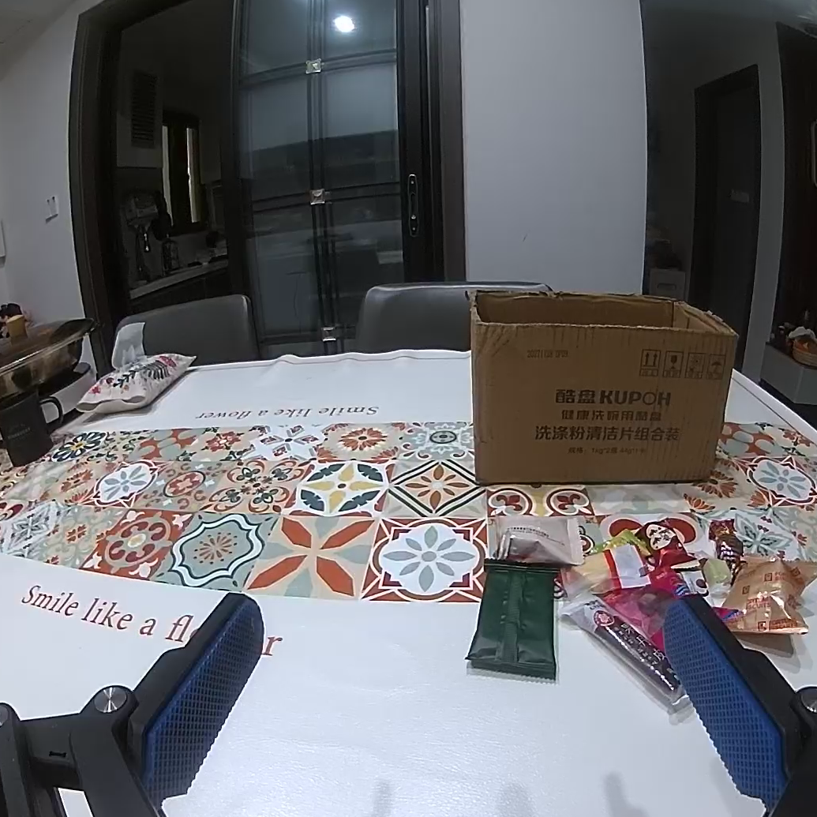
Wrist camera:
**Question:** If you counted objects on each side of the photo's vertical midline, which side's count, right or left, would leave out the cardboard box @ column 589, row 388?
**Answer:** left

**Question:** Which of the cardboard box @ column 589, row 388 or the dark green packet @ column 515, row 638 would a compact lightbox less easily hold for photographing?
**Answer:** the cardboard box

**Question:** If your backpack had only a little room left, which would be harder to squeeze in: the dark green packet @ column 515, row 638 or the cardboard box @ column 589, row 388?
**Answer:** the cardboard box

